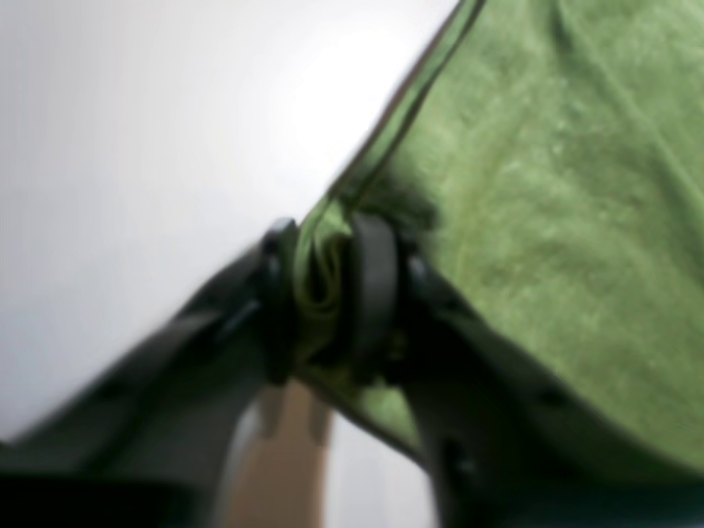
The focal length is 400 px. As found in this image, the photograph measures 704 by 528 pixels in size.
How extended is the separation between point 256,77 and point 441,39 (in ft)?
0.19

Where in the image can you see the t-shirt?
(585, 220)

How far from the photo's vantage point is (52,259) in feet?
0.31

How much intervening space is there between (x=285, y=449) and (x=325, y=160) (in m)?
0.08

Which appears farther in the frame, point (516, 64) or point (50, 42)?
point (516, 64)

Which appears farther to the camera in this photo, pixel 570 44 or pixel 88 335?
pixel 570 44

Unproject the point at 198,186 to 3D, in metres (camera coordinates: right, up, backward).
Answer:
(-0.040, 0.020, -0.103)

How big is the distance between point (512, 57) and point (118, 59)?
4.48 inches

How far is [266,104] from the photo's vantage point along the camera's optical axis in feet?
0.35

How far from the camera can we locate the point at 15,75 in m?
0.09

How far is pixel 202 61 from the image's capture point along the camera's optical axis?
10.2 cm

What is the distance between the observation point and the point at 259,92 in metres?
0.11

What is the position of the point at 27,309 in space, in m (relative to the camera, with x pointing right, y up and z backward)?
(-0.080, -0.011, -0.092)

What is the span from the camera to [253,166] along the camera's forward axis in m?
0.11

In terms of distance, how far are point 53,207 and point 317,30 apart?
0.08 metres

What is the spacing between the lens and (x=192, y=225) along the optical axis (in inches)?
4.04

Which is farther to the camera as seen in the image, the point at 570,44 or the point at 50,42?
the point at 570,44

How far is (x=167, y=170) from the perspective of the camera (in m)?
0.10
